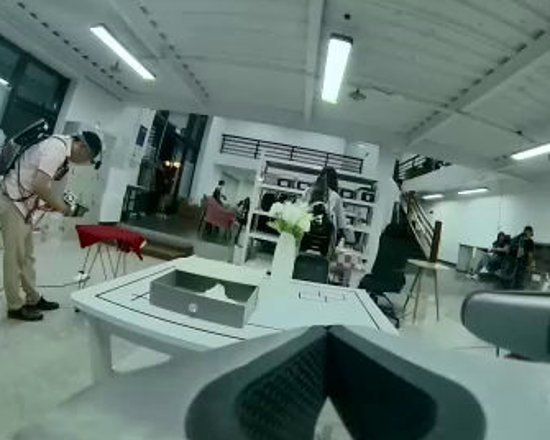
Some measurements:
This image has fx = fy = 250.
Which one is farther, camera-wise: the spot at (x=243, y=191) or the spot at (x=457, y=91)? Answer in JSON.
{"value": "spot at (x=243, y=191)"}

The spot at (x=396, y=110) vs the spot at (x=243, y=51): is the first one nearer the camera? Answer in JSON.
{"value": false}

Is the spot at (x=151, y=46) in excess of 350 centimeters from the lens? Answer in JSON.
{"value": false}

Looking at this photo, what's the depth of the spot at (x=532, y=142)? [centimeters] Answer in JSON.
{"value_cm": 224}

